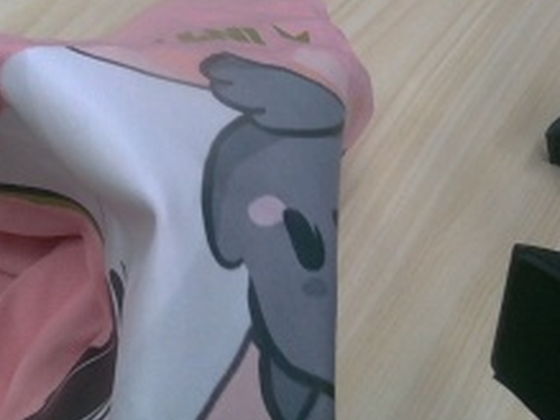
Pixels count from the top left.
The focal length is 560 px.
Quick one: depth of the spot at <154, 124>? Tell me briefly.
The camera sees the spot at <154, 124> at a depth of 9.1 centimetres.
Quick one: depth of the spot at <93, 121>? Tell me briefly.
The camera sees the spot at <93, 121> at a depth of 8.9 centimetres.
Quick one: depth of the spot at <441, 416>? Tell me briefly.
The camera sees the spot at <441, 416> at a depth of 17.9 centimetres.
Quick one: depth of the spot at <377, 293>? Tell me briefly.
The camera sees the spot at <377, 293> at a depth of 19.3 centimetres.
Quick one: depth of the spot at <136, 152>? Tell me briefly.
The camera sees the spot at <136, 152> at a depth of 8.6 centimetres.
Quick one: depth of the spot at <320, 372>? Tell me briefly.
The camera sees the spot at <320, 372> at a depth of 8.2 centimetres.
